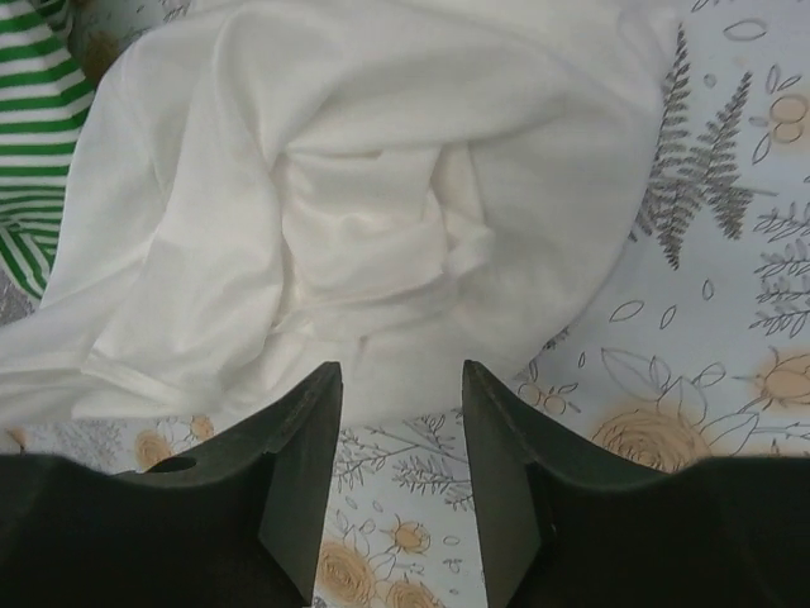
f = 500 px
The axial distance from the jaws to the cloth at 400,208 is 5cm.
